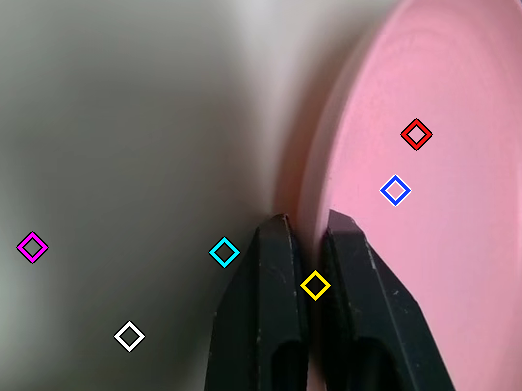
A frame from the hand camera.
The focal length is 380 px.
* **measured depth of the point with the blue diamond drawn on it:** 0.130 m
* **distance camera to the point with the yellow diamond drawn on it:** 0.074 m
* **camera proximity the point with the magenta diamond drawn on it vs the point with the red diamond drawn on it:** The point with the magenta diamond drawn on it
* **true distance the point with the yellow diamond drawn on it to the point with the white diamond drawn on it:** 0.038 m
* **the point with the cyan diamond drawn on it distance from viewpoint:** 0.088 m
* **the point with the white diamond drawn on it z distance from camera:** 0.073 m
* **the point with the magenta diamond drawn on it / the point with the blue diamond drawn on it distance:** 0.108 m
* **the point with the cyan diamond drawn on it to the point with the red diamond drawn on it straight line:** 0.090 m
